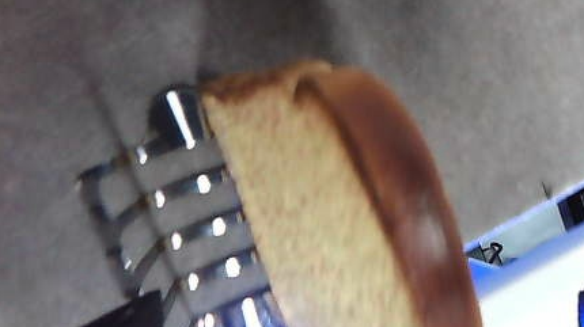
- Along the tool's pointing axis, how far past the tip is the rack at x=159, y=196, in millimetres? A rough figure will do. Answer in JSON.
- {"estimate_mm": 122}
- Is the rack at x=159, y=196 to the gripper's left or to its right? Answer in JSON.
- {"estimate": "left"}
